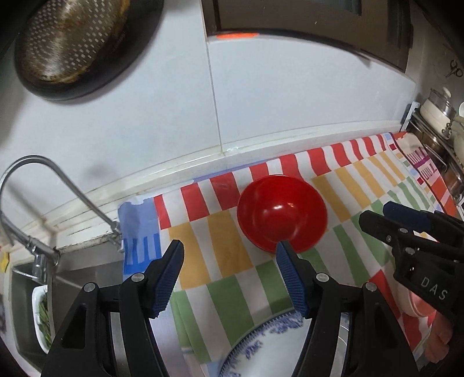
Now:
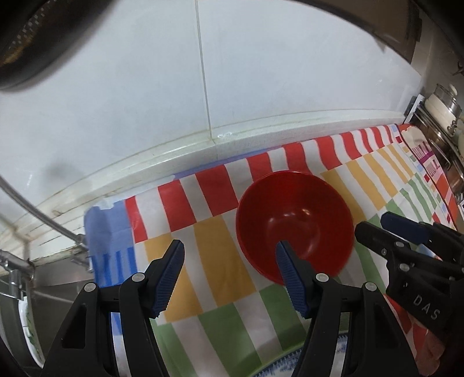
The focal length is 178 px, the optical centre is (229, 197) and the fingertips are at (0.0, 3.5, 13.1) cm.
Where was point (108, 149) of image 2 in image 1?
[143, 157]
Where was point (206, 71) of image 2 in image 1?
[217, 101]
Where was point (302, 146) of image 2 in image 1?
[295, 157]
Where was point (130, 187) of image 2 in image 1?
[158, 187]
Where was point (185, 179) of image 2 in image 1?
[202, 182]
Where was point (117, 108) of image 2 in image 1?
[151, 127]
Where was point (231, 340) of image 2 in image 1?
[231, 305]
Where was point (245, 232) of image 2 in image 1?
[245, 220]
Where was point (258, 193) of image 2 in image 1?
[254, 191]
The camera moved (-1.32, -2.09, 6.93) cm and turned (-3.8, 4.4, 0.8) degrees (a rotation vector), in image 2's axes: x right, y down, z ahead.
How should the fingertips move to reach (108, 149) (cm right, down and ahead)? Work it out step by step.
In image 1: (143, 157)
Lens distortion: too large to triangulate
Estimated depth ≈ 18.3 cm
Right of the camera ≈ -15.5 cm
Down from the camera ≈ -6.1 cm
Offset = (right, down, depth) - fingertips = (-15.5, -6.1, 18.3) - (0.0, 3.5, 13.1) = (-15.5, -9.6, 5.2) cm
Would closing now pinch that exact spot? no
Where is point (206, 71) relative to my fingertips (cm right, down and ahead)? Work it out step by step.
In image 1: (217, 101)
Lens distortion: too large to triangulate
Estimated depth ≈ 15.6 cm
Right of the camera ≈ -2.5 cm
Down from the camera ≈ -13.5 cm
Offset = (right, down, depth) - fingertips = (-2.5, -13.5, 15.6) - (0.0, 3.5, 13.1) = (-2.5, -17.0, 2.5) cm
Would closing now pinch that exact spot? no
